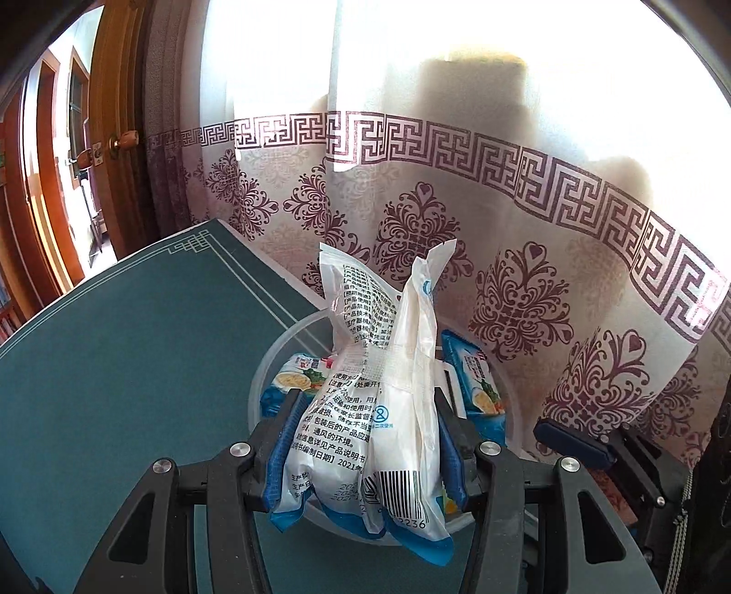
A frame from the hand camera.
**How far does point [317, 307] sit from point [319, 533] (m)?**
0.240 metres

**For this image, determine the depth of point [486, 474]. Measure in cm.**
6.8 centimetres

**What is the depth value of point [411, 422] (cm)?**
8.1 centimetres

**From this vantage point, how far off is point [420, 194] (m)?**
0.279 metres

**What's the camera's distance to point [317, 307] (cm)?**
32.7 centimetres

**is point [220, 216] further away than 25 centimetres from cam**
yes

